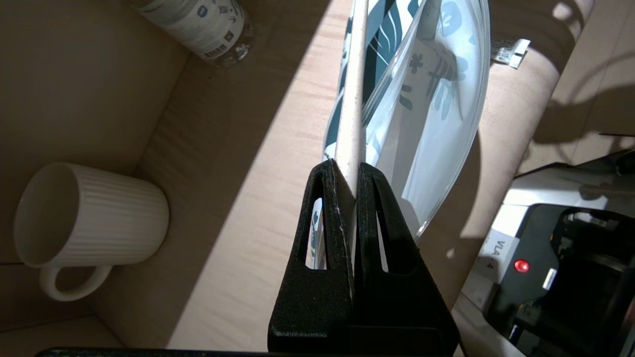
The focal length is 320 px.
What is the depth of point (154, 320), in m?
0.32
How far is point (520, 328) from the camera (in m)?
0.64
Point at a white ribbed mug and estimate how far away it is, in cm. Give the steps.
Pixel: (89, 223)
Edge pixels: (52, 163), (115, 265)
Size in the image = √((115 − 52)² + (265 − 163)²) = 120 px
Actual size ≈ 10.6 cm
Depth = focal length × actual size ÷ size in the image = 320 × 10.6 ÷ 120 = 28.3 cm
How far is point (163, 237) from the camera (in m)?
0.33
